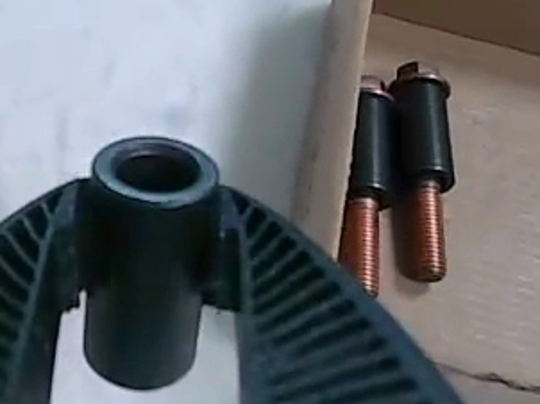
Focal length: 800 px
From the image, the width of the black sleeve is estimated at 0.8 inches.
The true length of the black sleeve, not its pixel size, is 1.6 inches.
